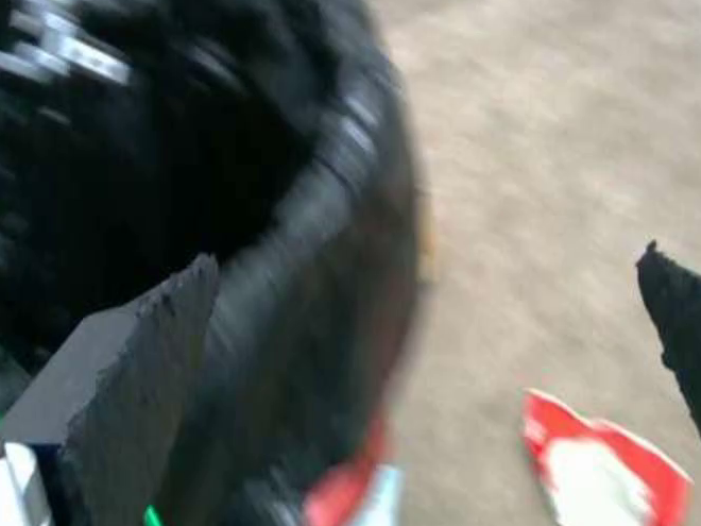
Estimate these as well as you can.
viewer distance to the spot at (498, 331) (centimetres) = 64.4
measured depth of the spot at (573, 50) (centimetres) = 101.5
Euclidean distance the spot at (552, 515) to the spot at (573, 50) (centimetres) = 76.3
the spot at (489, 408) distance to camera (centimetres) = 58.4
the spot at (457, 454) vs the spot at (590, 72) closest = spot at (457, 454)
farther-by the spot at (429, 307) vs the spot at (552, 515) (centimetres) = 15.8
